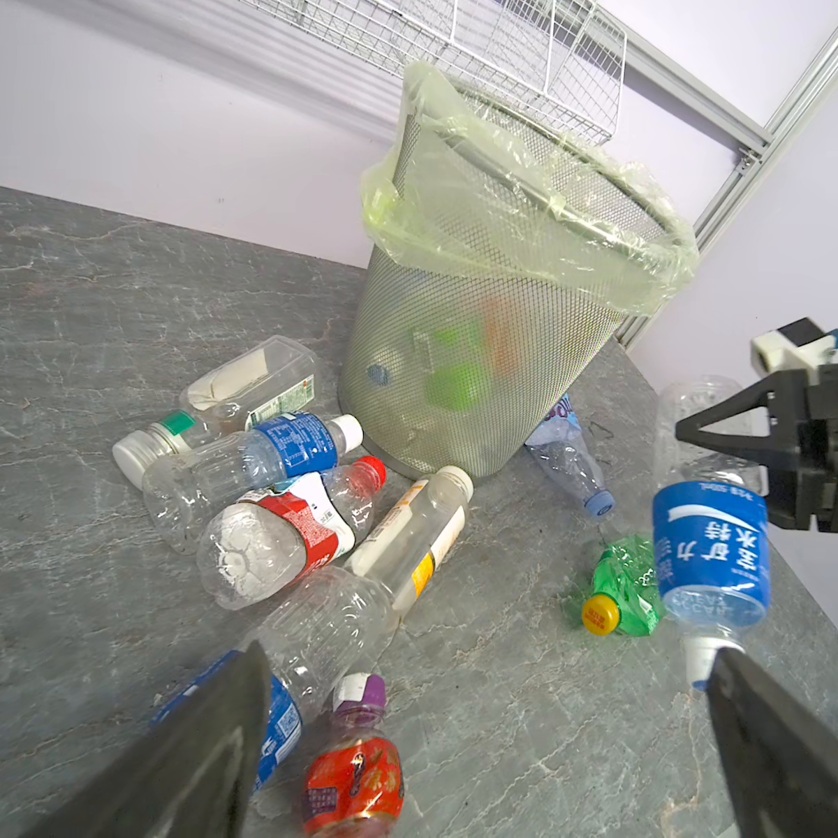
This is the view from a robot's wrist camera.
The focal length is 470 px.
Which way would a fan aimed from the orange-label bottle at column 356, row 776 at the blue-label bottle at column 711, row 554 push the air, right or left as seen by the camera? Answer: right
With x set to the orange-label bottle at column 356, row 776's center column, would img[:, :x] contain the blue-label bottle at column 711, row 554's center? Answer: no
